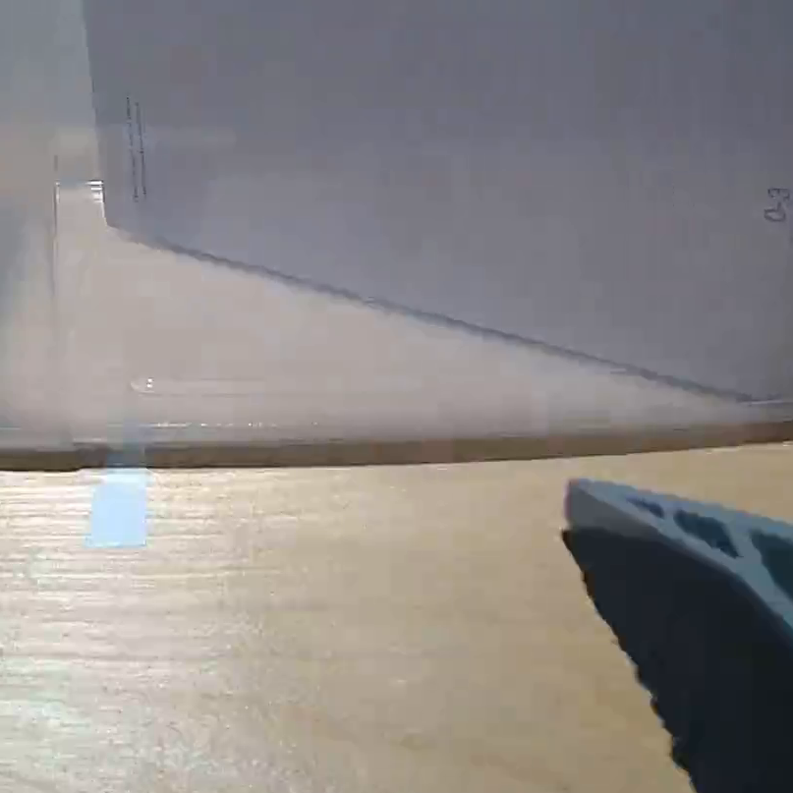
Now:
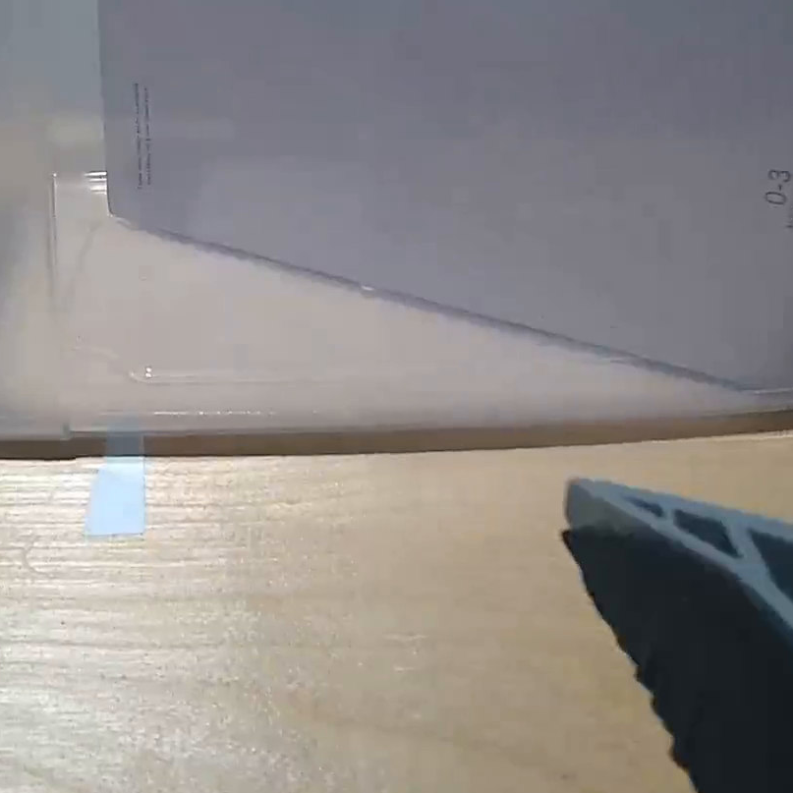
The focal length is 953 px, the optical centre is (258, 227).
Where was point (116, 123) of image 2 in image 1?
[110, 133]
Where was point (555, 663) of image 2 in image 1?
[556, 675]
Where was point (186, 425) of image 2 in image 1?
[188, 437]
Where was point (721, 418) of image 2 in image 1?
[721, 428]
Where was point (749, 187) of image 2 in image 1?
[748, 199]
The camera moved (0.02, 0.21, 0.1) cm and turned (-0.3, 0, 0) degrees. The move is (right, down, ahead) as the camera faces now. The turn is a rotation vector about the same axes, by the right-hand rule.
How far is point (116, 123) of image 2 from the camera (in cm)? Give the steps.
Same point in image 1: (110, 133)
Lens distortion: small
Without the rotation = (110, 133) rotated by (0.3, 0, 0) degrees = (110, 128)
Disparity in x = 110 - 116 = -6 px, too small to triangulate
Depth by eye: about 21.3 cm
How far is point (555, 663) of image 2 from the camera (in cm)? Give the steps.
Same point in image 1: (556, 675)
Lens distortion: too large to triangulate
Depth by eye: about 18.6 cm
